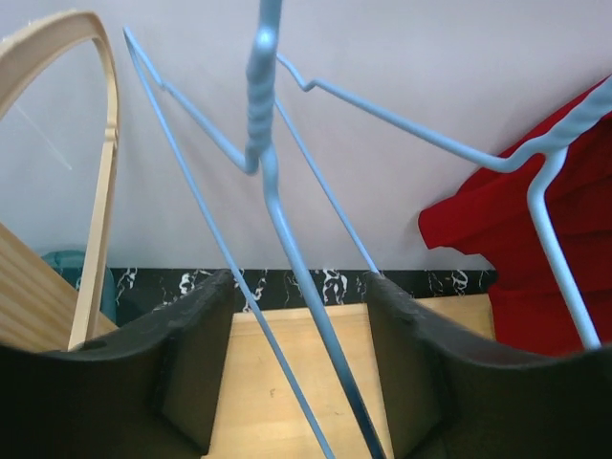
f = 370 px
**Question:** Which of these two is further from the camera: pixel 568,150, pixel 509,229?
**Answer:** pixel 509,229

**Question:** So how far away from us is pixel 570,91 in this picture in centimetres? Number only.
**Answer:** 34.5

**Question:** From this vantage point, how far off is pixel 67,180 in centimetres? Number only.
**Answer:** 43.7

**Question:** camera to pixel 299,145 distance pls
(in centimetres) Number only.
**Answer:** 39.9

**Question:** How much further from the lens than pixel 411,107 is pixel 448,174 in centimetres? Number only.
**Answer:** 8.0

